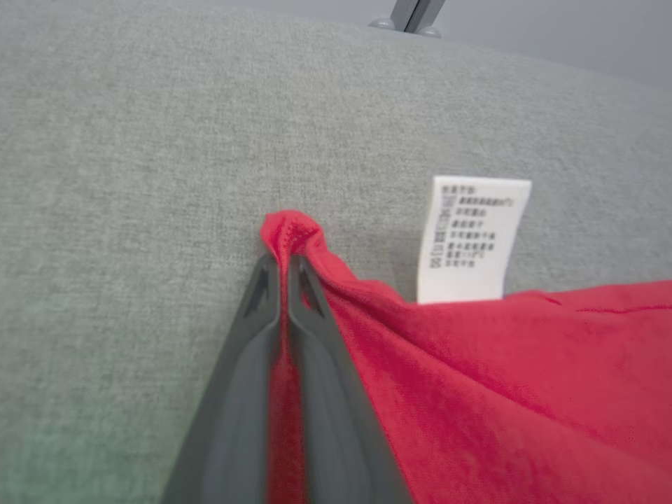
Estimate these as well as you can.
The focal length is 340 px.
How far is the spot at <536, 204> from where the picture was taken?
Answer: 14.5 cm
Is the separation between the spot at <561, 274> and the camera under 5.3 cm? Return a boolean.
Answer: false
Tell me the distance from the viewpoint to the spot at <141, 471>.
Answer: 7.1 cm
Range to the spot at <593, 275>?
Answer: 13.4 cm
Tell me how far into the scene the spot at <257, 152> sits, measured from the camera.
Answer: 12.3 cm
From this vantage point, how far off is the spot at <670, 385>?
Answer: 11.5 cm
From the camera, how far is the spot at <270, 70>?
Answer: 15.2 cm
